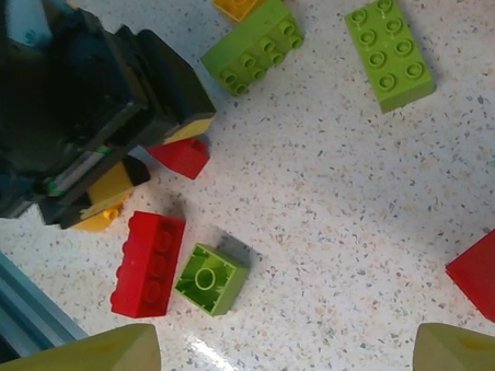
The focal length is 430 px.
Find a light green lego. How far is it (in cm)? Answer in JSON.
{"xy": [399, 72], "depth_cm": 24.3}
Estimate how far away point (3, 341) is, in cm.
32.4
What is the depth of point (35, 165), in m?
0.179
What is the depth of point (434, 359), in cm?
8.3
